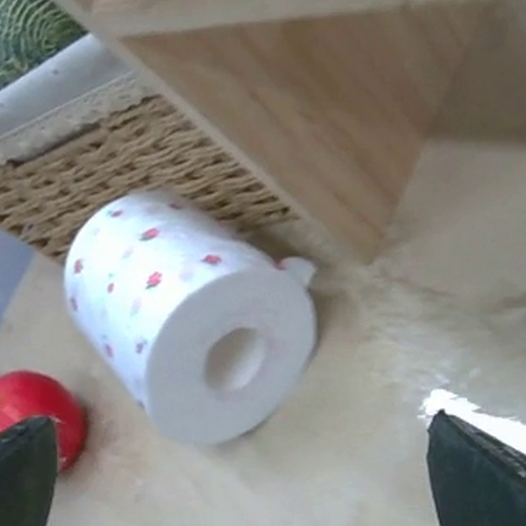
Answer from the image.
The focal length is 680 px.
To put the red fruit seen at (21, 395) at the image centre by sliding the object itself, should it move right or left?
Right

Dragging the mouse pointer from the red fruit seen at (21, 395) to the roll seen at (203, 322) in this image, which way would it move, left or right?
Right

